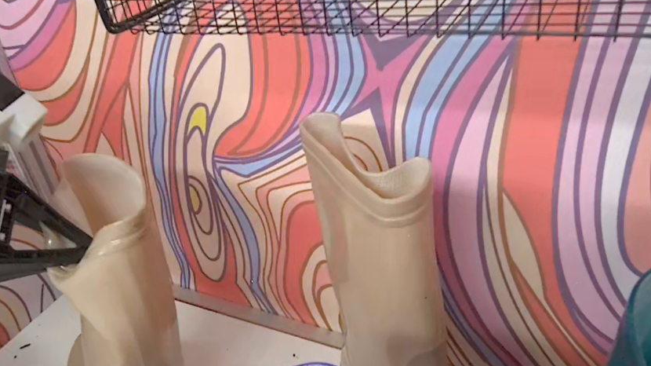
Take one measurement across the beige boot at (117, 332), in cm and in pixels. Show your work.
Real size ~ 7.5 cm
Edges: (77, 339), (176, 324)
Size in the image = sqrt((176 - 77)**2 + (339 - 324)**2) = 100 px
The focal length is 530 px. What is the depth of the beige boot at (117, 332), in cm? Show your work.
Distance from the camera = focal length * real size / size in the image = 530 * 7.5 / 100 = 39.8 cm
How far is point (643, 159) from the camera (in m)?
0.388
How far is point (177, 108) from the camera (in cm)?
59.4
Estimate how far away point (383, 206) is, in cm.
30.9
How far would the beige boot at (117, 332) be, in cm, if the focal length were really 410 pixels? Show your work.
Distance from the camera = focal length * real size / size in the image = 410 * 7.5 / 100 = 30.8 cm
